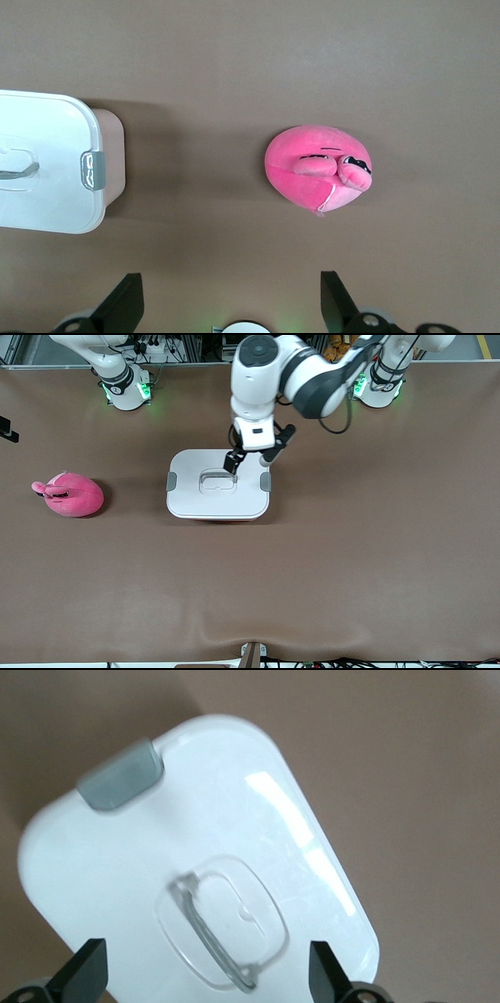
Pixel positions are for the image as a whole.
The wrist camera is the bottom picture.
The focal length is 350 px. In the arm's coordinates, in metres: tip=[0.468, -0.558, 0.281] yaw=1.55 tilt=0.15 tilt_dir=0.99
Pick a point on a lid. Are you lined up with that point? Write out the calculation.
Lid: at (237, 811)
Spot straight below the gripper: (197, 871)
Gap right in the image ~ 0.038 m
Gap up in the image ~ 0.055 m
Image right, in the arm's axes = (cos(yaw), sin(yaw)) = (cos(1.55), sin(1.55)) = (0.021, 1.000)
Image up, in the arm's axes = (-sin(yaw), cos(yaw)) = (-1.000, 0.021)
Move = gap right * image right + gap up * image up = 0.038 * (0.021, 1.000) + 0.055 * (-1.000, 0.021) = (-0.054, 0.039) m
Goal = tip + move = (0.468, -0.558) + (-0.054, 0.039) = (0.414, -0.519) m
Distance to move = sqrt((-0.054)**2 + 0.039**2) = 0.067 m
Lined up (within 0.02 m)? 0.067 >= 0.02, so no
